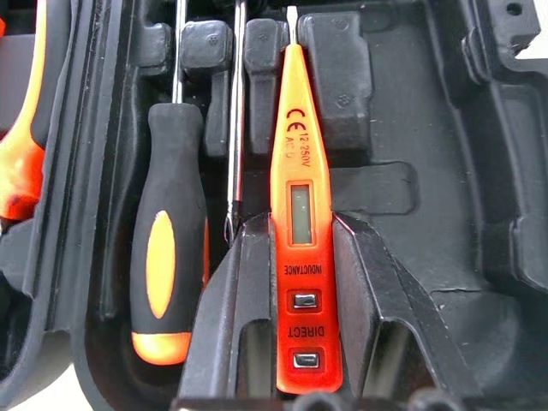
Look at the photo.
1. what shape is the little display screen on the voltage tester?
a small rectangle
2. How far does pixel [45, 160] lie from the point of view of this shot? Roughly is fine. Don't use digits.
Eleven centimetres.
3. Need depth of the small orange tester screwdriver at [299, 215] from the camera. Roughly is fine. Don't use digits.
Nine centimetres.
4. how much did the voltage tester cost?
i can't tell what it cost just from the photo.
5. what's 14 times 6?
14 times 6 is 84.
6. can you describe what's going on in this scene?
a black molded tool case is holding a few hand tools, including a black and orange screwdriver and an orange voltage tester with a small screen and two buttons. dark gripper jaws are positioned around the tester. part of another orange and black handle shows at the left edge.
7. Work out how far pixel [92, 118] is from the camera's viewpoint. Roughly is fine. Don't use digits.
Eleven centimetres.
